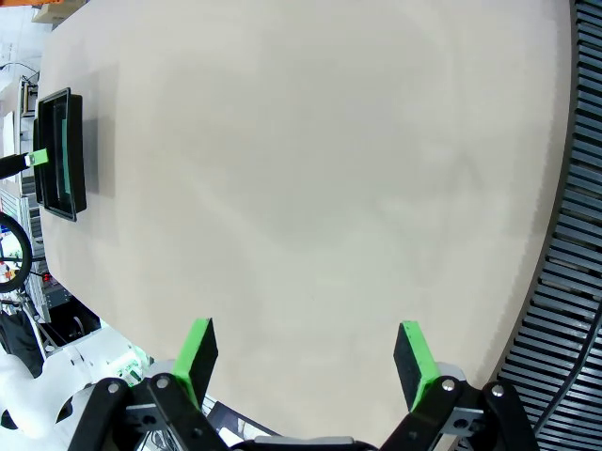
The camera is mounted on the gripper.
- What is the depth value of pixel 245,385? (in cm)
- Approx. 37 cm
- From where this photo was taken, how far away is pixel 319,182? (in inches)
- Approx. 11 in
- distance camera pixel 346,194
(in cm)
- Approx. 26 cm
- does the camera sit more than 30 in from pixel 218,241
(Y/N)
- N
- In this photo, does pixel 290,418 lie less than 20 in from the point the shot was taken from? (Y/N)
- Y
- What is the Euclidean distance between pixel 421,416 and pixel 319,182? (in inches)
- Approx. 8 in
